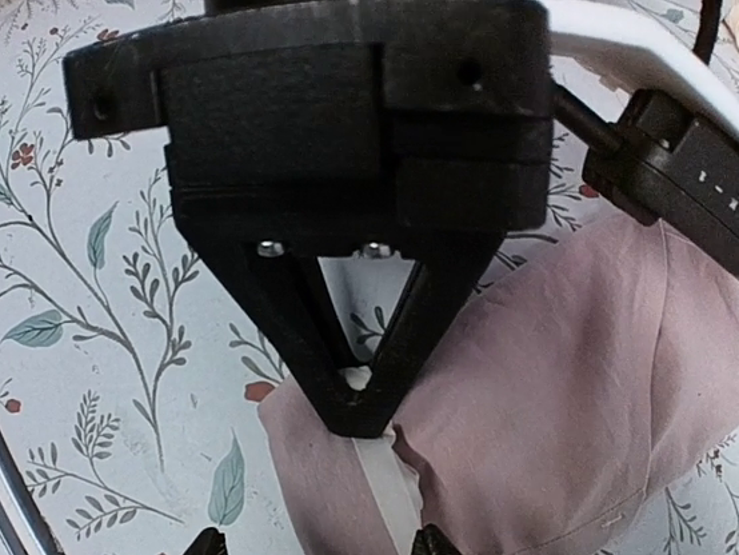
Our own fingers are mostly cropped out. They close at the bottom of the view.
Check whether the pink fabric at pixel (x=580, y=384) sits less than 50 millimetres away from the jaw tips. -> No
